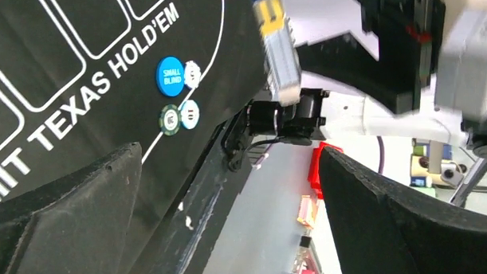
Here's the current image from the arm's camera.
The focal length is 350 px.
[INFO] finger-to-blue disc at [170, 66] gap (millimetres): 308
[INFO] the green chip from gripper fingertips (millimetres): 305
